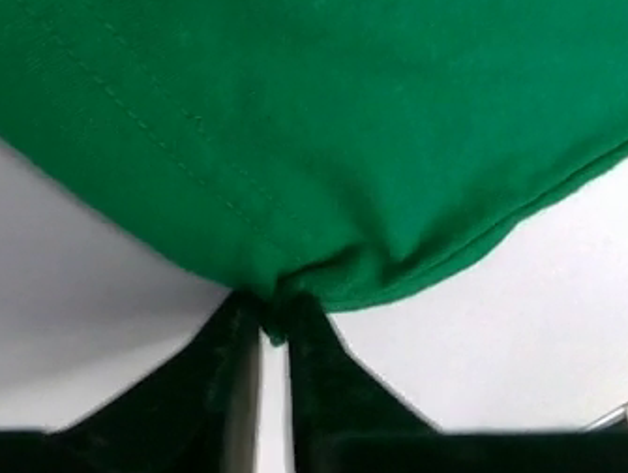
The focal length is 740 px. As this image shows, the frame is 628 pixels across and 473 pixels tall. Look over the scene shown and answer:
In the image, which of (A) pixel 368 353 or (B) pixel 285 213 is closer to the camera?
(B) pixel 285 213

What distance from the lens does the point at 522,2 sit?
0.122 m

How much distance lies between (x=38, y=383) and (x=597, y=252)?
0.470ft

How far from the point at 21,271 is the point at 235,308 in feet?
0.117

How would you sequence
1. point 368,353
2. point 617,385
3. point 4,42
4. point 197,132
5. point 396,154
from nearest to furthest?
point 4,42
point 197,132
point 396,154
point 368,353
point 617,385

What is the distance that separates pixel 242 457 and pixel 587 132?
97 millimetres

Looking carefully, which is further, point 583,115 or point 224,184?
point 583,115

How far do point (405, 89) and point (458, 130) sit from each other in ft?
0.059

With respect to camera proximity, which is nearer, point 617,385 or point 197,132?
point 197,132

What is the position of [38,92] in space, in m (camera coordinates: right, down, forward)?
(-0.037, -0.019, 0.098)

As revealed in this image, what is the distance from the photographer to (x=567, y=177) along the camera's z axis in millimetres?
159

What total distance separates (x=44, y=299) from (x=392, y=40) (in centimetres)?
7.3

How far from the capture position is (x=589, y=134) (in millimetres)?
153

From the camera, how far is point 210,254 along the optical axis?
13.2 cm

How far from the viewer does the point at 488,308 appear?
0.195 meters

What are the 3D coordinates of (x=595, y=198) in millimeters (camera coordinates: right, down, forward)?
(68, -9, 177)

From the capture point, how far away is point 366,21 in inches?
4.39

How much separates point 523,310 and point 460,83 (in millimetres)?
94

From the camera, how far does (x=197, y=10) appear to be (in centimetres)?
10.0

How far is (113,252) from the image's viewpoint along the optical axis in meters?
0.125

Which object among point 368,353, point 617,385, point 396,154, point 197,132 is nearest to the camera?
point 197,132

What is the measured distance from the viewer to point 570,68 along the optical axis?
0.452 feet

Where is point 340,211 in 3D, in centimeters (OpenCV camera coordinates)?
(0.5, -0.5, 13.8)
